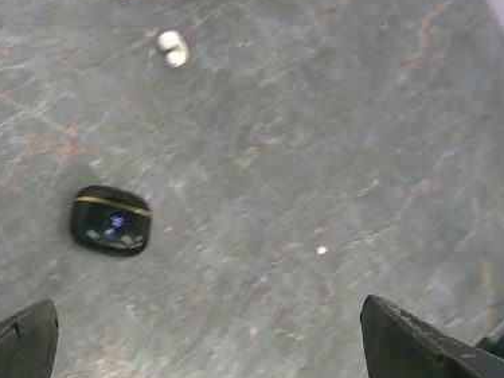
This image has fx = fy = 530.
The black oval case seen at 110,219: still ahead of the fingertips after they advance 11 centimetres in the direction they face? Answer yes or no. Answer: yes
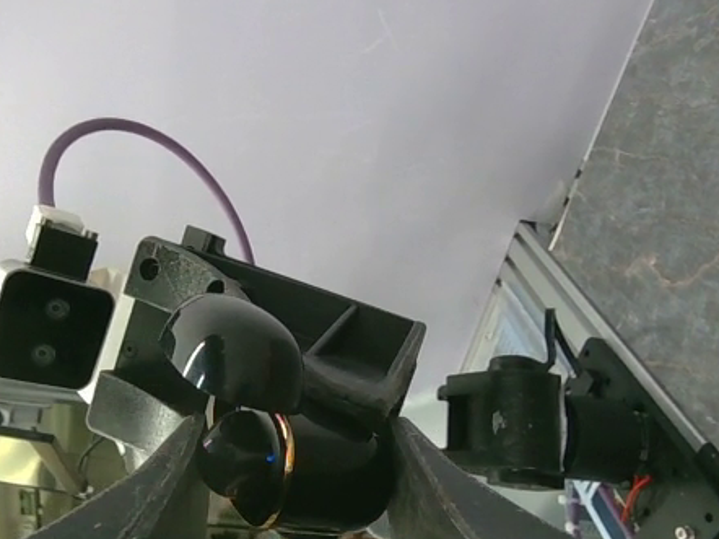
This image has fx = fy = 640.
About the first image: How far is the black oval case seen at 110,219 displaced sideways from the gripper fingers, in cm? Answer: 6.4 centimetres left
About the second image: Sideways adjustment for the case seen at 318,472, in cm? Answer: 0.3 centimetres right
